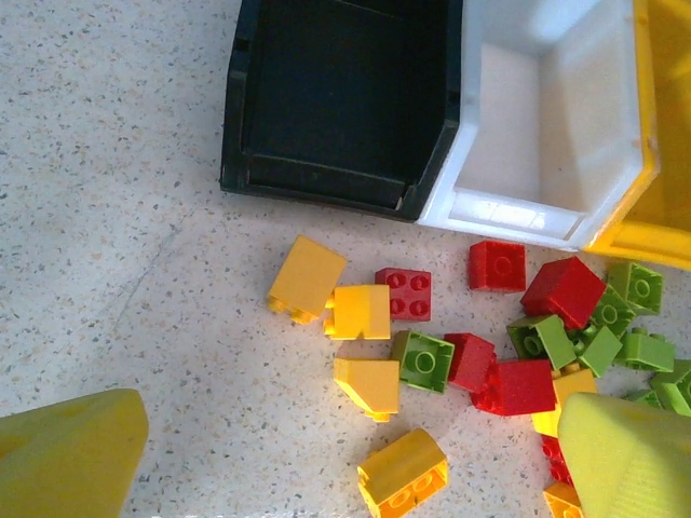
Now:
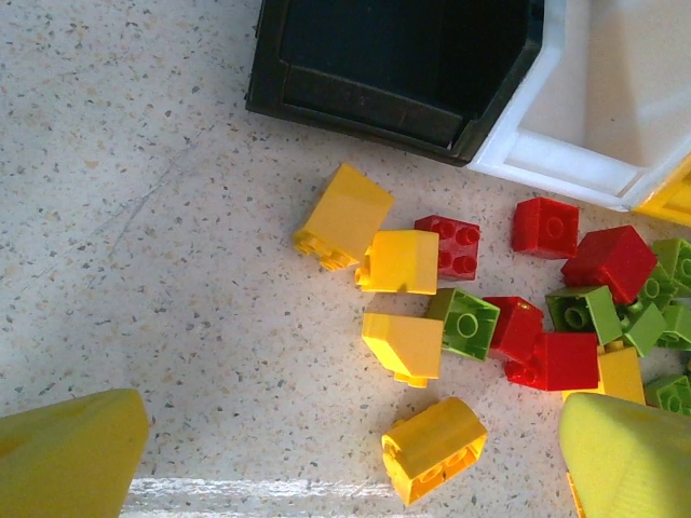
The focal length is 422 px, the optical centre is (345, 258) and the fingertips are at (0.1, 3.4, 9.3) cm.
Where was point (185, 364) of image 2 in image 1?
[181, 415]
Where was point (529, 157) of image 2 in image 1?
[471, 210]
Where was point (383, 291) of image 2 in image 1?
[347, 339]
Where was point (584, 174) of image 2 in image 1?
[527, 222]
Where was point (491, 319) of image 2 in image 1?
[447, 355]
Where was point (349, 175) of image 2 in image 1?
[305, 244]
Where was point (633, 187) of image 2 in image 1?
[577, 230]
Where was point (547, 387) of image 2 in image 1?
[504, 413]
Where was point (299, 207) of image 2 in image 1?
[270, 271]
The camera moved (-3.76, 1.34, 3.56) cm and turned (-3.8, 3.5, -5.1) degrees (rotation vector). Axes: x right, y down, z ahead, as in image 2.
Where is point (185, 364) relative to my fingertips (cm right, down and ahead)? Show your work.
Same point in image 1: (181, 415)
Lens distortion: small
With the camera's turn undone = (181, 415) rotated by (3.8, -3.5, 5.1) degrees = (142, 371)
Parallax in x = 142 - 185 = -43 px
Pixels from centre = 142 - 345 = -203 px
Depth = (focal length * move right - pixels from centre * move ahead) / parallax = (422 * (-3.76) - (-203) * 3.56) / (-43) = (-1586.72 - (-722.68)) / (-43) = -864.04 / (-43) = 20.1 cm
Right of the camera = (x - centre x) * depth / focal length = (185 - 345) * 20.1 / 422 = -7.6 cm
Down from the camera = (y - centre y) * depth / focal length = (364 - 258) * 20.1 / 422 = 5.0 cm
From the fingertips = (right, down, depth) - fingertips = (-7.6, 5.0, 20.1) - (0.1, 3.4, 9.3) = (-7.7, 1.6, 10.8) cm
Between the fingers? no
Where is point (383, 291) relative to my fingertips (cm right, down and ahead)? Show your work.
Same point in image 1: (347, 339)
Lens distortion: small
With the camera's turn undone = (347, 339) rotated by (3.8, -3.5, 5.1) degrees = (315, 309)
Parallax in x = 315 - 383 = -68 px
Pixels from centre = 315 - 345 = -30 px
Depth = (focal length * move right - pixels from centre * move ahead) / parallax = (422 * (-3.76) - (-30) * 3.56) / (-68) = (-1586.72 - (-106.8)) / (-68) = -1479.92 / (-68) = 21.8 cm
Right of the camera = (x - centre x) * depth / focal length = (383 - 345) * 21.8 / 422 = 2.0 cm
Down from the camera = (y - centre y) * depth / focal length = (291 - 258) * 21.8 / 422 = 1.7 cm
From the fingertips = (right, down, depth) - fingertips = (2.0, 1.7, 21.8) - (0.1, 3.4, 9.3) = (1.9, -1.7, 12.5) cm
Between the fingers? no
